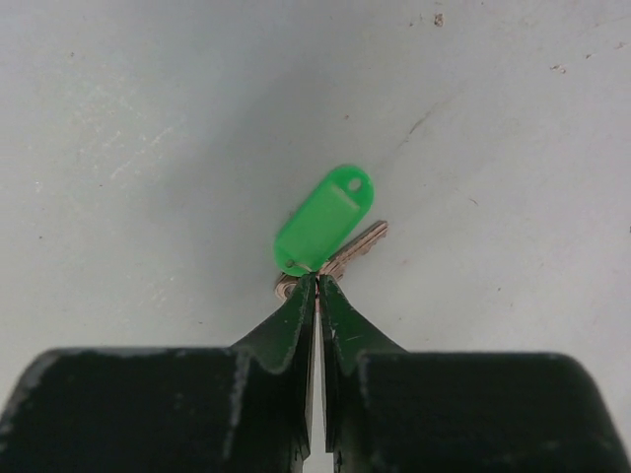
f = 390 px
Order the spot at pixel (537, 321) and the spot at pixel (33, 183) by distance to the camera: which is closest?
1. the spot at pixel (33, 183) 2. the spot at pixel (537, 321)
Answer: 1. the spot at pixel (33, 183)
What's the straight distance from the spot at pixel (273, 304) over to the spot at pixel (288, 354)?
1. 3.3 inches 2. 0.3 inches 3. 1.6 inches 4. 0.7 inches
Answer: 1. 3.3 inches
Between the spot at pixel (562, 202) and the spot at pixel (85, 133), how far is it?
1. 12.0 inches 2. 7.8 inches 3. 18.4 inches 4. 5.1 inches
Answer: 2. 7.8 inches
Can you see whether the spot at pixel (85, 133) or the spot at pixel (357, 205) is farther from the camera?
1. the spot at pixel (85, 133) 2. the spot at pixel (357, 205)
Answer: 2. the spot at pixel (357, 205)
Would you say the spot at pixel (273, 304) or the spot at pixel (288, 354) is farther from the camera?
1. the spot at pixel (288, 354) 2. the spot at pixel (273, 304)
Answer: 2. the spot at pixel (273, 304)
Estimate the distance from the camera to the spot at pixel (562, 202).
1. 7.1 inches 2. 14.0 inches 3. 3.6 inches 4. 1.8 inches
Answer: 1. 7.1 inches
